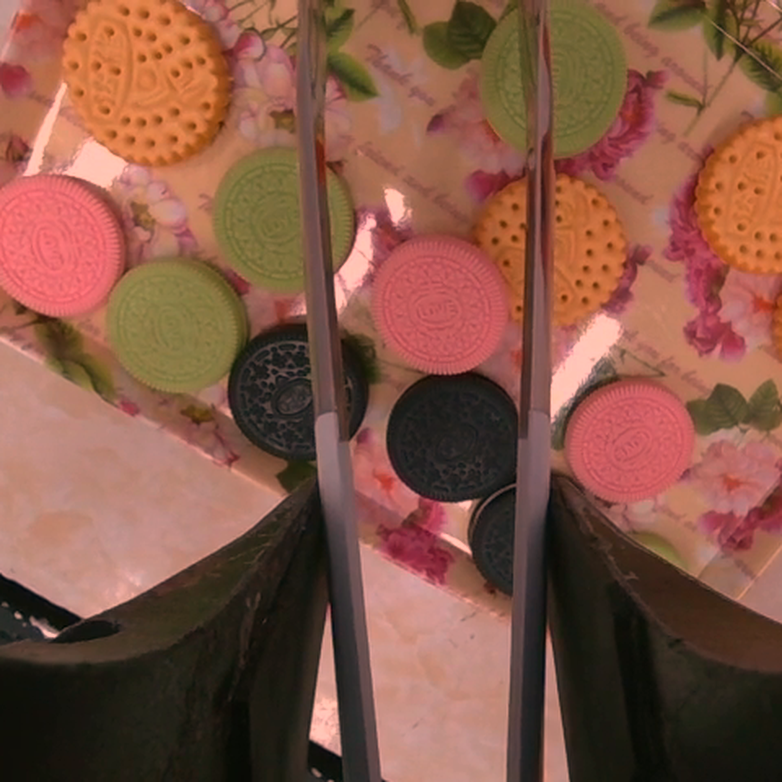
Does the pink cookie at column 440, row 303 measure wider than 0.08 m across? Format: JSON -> {"value": false}
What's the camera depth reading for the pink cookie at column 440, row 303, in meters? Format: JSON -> {"value_m": 0.221}
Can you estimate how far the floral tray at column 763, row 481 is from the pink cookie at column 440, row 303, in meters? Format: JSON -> {"value_m": 0.138}
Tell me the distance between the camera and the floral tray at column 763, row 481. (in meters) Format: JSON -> {"value_m": 0.260}
